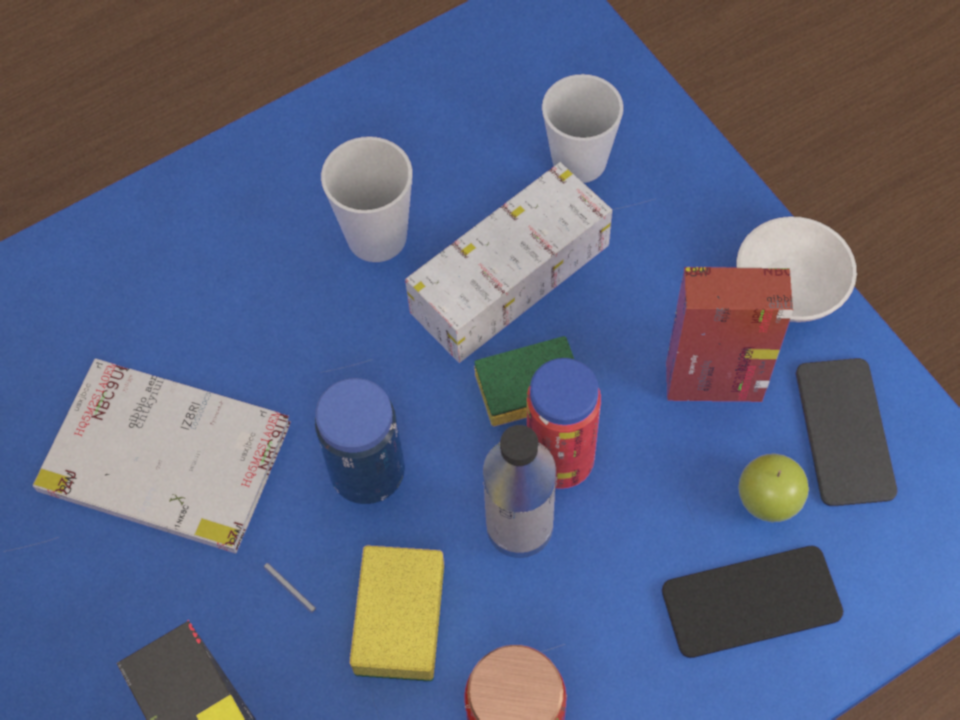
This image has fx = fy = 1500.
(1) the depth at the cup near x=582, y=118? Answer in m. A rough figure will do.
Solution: approx. 1.5 metres
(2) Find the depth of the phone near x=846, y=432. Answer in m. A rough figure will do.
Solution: approx. 1.4 metres
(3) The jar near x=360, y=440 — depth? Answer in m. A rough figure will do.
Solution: approx. 1.2 metres
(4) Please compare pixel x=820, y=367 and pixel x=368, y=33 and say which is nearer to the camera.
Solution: pixel x=820, y=367
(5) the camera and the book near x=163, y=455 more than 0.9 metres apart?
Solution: yes
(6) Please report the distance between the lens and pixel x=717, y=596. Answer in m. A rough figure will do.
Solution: approx. 1.3 metres
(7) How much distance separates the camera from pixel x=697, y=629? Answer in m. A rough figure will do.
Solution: approx. 1.3 metres
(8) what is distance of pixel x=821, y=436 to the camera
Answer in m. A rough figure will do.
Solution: approx. 1.4 metres
